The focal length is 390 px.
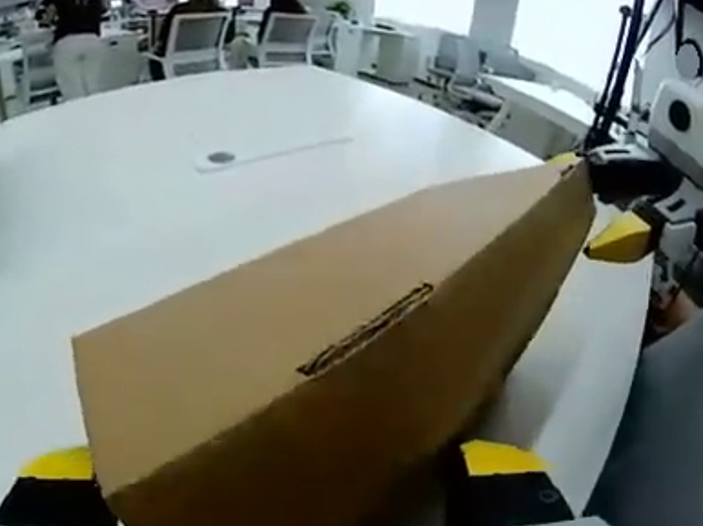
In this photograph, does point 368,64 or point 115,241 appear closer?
point 115,241

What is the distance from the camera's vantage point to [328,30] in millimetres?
3627

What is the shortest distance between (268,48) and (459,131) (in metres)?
2.63

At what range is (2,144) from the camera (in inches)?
19.88

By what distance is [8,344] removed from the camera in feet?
0.73

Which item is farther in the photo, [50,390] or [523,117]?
[523,117]

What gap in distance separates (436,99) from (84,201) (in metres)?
4.51

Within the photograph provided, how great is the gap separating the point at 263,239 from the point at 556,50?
509.3 centimetres

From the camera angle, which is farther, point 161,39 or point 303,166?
point 161,39

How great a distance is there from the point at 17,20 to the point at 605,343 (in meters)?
6.93

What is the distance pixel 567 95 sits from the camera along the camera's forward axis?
293.2 centimetres

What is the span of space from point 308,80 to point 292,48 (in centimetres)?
238.8

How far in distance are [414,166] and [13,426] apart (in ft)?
2.04

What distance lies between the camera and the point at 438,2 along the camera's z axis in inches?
173.86

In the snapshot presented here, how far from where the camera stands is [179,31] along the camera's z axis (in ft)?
6.81

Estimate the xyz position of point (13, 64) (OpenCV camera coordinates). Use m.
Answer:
(-2.535, -1.644, 1.835)

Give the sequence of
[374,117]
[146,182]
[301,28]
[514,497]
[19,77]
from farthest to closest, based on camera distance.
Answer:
[301,28]
[19,77]
[374,117]
[146,182]
[514,497]

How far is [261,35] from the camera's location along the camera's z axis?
2.72 m

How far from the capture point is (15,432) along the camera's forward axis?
0.568ft

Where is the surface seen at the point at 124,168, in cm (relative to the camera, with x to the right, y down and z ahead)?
(-31.9, -14.1, 47.2)

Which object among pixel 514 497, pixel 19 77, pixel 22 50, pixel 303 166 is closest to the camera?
pixel 514 497

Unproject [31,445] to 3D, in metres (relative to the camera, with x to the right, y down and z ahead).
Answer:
(-0.211, 0.126, 0.172)

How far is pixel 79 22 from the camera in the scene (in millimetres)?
1714
